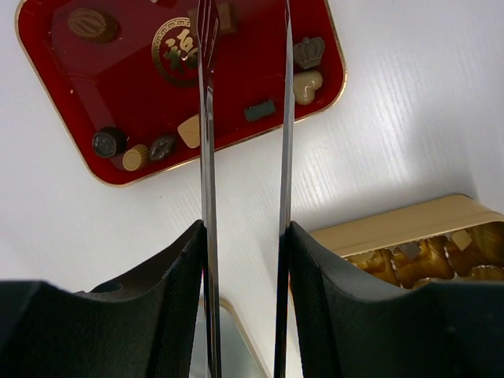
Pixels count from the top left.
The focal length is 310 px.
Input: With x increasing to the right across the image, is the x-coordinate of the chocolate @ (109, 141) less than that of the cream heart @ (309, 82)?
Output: yes
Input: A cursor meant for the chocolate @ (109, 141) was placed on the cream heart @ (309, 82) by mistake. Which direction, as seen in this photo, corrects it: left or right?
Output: left
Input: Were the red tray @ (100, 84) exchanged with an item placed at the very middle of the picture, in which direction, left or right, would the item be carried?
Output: left
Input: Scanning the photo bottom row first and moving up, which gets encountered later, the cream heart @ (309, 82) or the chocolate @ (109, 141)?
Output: the cream heart
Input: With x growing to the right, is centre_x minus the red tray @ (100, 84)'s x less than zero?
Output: no
